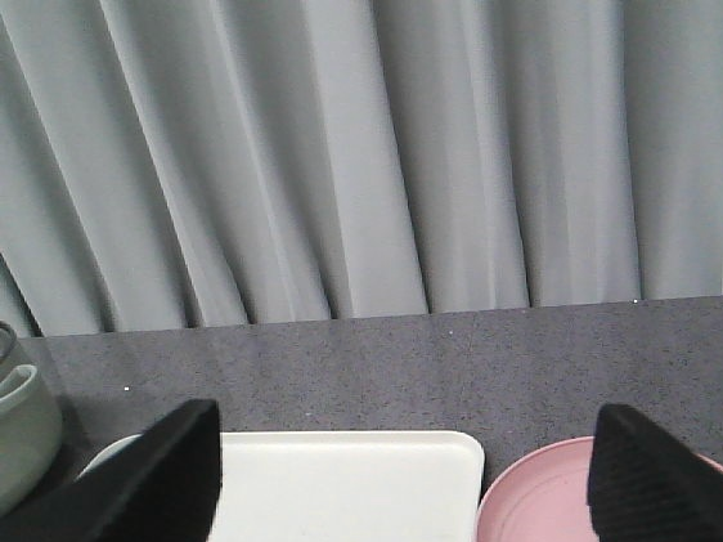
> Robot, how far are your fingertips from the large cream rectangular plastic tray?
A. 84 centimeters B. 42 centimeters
B
